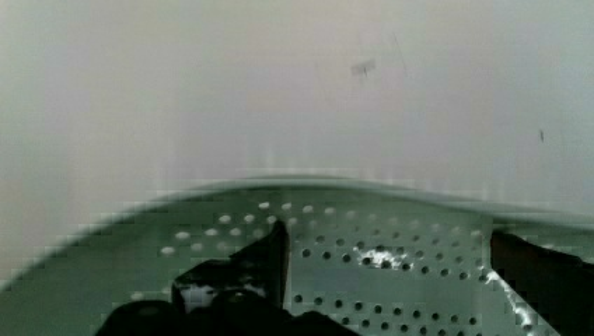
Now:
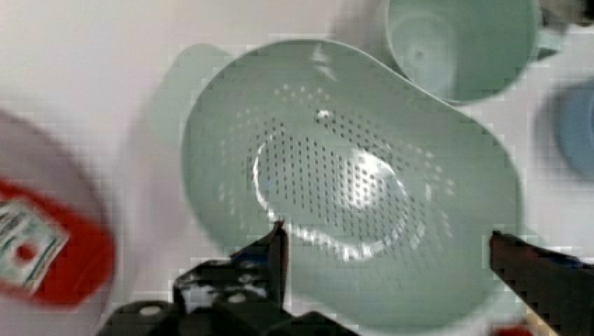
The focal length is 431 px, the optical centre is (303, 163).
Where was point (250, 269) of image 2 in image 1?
on the gripper
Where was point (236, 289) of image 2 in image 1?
on the gripper
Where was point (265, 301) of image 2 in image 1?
on the gripper
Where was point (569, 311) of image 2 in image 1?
on the gripper
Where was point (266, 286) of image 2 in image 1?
on the gripper
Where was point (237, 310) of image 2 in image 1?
on the gripper
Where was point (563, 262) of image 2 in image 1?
on the gripper
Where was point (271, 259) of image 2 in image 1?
on the gripper
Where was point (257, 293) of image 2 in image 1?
on the gripper
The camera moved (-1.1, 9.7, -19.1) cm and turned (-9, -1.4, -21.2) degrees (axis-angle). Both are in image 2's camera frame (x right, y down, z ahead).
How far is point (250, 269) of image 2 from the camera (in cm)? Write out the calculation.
Same point in image 1: it moves with the camera, so can't triangulate
Depth by eye ≈ 12.0 cm
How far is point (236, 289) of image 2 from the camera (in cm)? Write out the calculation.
Same point in image 1: it moves with the camera, so can't triangulate
Depth by eye ≈ 10.5 cm
